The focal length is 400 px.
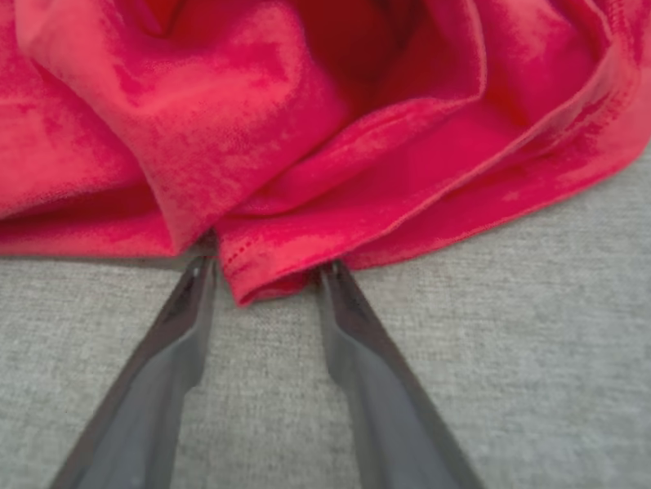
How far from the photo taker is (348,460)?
0.273 feet

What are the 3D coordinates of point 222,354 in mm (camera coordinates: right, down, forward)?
(-24, 26, 93)

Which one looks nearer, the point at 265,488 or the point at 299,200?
the point at 265,488

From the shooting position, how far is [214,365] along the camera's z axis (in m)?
0.09

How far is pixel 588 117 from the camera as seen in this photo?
5.27 inches

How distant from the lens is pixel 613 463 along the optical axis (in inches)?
3.39

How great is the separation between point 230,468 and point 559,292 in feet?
0.28

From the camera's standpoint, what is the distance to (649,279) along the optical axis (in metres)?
0.11

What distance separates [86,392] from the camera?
8.6 cm

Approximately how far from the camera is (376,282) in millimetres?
107

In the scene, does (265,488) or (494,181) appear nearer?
(265,488)

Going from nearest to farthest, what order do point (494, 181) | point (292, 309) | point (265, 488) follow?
point (265, 488), point (292, 309), point (494, 181)

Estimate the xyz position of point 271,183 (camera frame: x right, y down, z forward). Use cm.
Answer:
(-1.4, -1.5, 10.2)

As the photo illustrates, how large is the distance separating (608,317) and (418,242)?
4.4 centimetres

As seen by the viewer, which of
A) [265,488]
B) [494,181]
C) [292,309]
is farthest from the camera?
[494,181]

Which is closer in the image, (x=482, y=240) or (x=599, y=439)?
(x=599, y=439)

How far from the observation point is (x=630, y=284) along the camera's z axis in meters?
0.11

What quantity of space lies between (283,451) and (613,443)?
0.06 meters

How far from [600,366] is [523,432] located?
2.4cm

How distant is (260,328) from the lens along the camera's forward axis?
0.320ft

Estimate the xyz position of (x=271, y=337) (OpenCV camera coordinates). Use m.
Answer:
(-0.013, 0.022, 0.096)

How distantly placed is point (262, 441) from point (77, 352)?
0.05 meters
